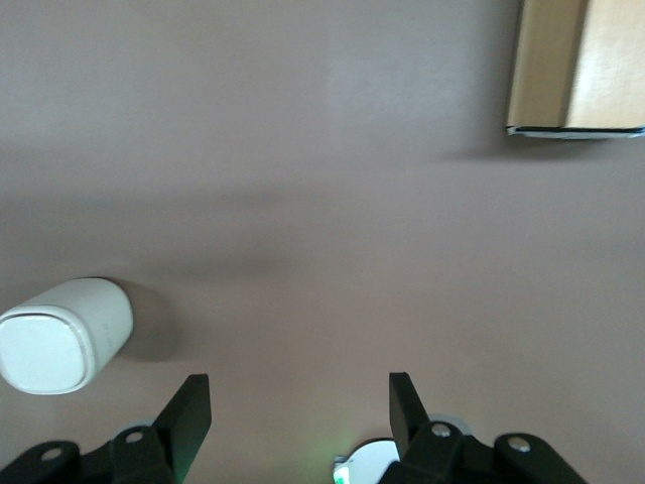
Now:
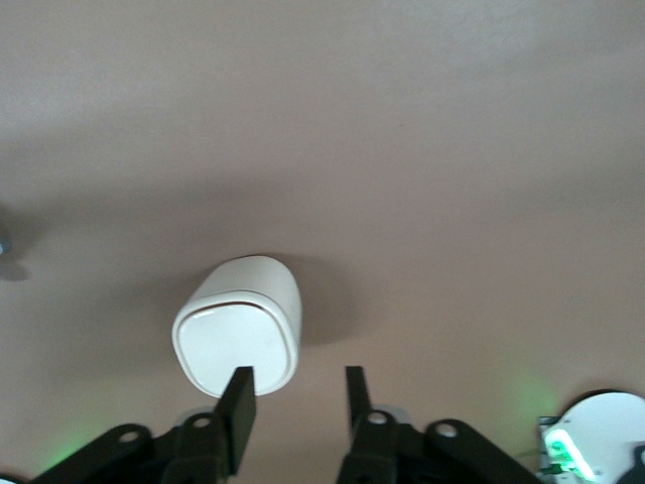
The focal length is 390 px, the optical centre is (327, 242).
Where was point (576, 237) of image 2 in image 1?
[362, 306]
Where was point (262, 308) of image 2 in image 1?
[66, 321]
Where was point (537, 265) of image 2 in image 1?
[330, 324]
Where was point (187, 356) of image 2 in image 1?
[0, 353]
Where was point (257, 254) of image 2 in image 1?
[102, 277]
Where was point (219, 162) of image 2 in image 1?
[76, 199]
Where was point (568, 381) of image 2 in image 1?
[358, 427]
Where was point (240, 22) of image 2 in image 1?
[103, 97]
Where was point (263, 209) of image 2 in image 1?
[109, 242]
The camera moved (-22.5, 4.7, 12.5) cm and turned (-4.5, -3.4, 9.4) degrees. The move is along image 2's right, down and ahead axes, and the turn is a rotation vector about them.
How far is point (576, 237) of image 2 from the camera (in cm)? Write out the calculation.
In image 1: (362, 306)
Lens distortion: small
With the camera's turn undone = (362, 306) rotated by (4.5, 3.4, -9.4) degrees = (392, 267)
Shift in x = 392 − 576 = -184 px
Pixels from centre = 392 − 327 = 65 px
Depth = (focal length × move right − pixels from centre × move ahead) / shift = (390 × (-22.5) − 65 × 12.5) / (-184) = (-8775 − 812.5) / (-184) = -9587.5 / (-184) = 52.1 cm
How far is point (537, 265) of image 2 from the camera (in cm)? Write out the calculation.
In image 1: (330, 324)
Lens distortion: small
With the camera's turn undone = (330, 324) rotated by (4.5, 3.4, -9.4) degrees = (364, 289)
Shift in x = 364 − 537 = -173 px
Pixels from centre = 364 − 327 = 37 px
Depth = (focal length × move right − pixels from centre × move ahead) / shift = (390 × (-22.5) − 37 × 12.5) / (-173) = (-8775 − 462.5) / (-173) = -9237.5 / (-173) = 53.4 cm
